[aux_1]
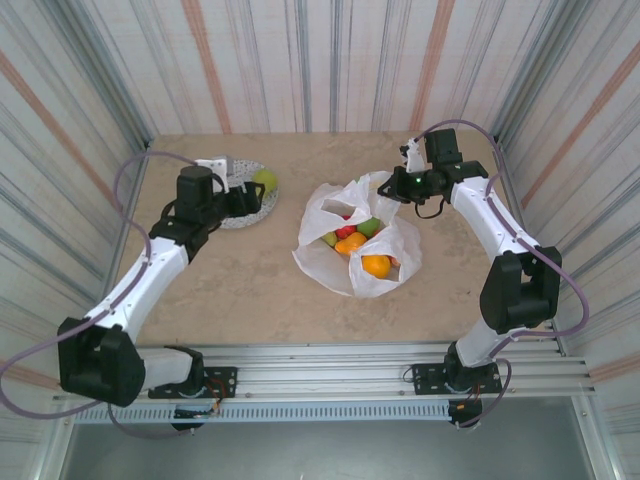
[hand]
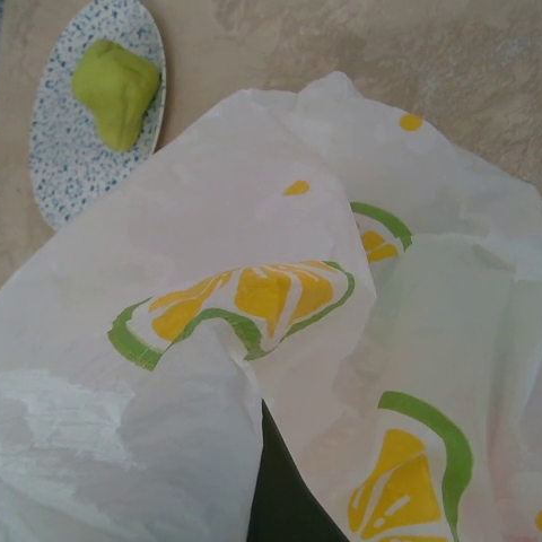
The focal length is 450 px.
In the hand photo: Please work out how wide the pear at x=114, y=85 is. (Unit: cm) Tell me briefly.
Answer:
Just about 6.6 cm.
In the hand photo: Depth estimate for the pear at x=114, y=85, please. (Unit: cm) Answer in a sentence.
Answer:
The camera is 36.0 cm from the pear at x=114, y=85.
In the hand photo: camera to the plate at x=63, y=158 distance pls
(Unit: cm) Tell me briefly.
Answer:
Estimated at 51.0 cm.
